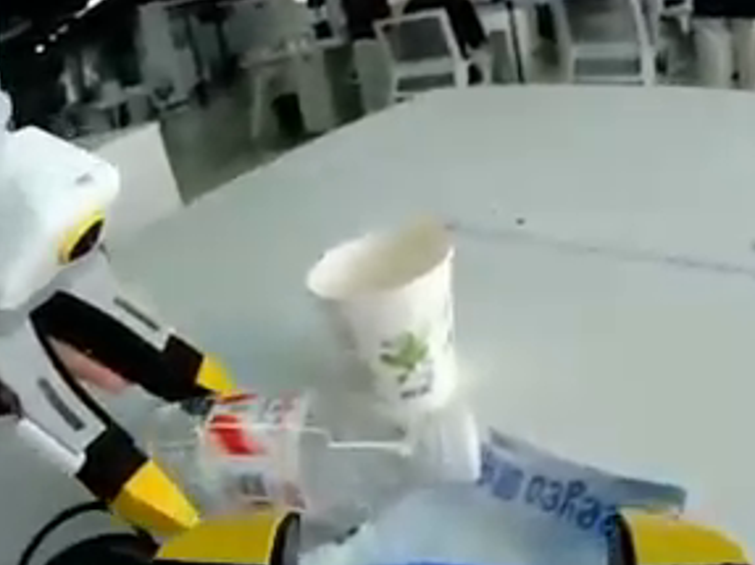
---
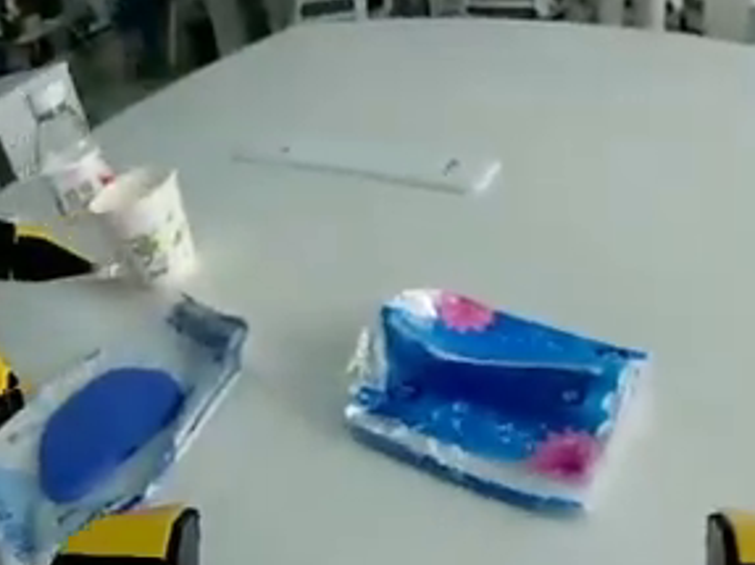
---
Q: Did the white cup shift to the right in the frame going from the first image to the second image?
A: no
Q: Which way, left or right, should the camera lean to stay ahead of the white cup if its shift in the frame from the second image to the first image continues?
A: right
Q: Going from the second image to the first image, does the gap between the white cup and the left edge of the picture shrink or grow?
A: grow
